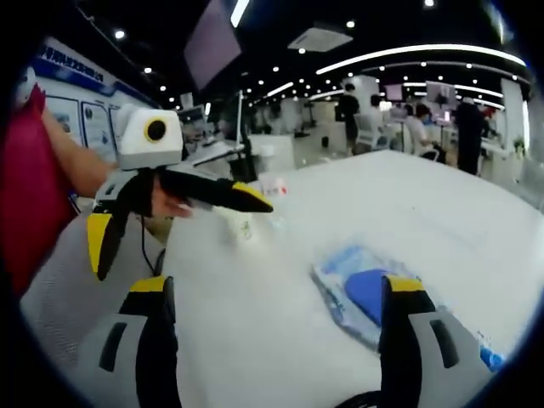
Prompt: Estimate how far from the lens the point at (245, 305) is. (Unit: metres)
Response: The point at (245, 305) sits about 0.225 metres away.

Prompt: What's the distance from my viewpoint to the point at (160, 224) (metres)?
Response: 0.943 metres.

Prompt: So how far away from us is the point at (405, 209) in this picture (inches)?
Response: Roughly 14.6 inches.

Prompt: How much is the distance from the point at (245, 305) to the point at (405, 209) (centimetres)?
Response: Somewhere around 42.0 centimetres.

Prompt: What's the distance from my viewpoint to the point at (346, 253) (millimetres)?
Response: The depth is 271 millimetres.

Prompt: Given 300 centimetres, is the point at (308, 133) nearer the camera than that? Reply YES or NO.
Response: NO

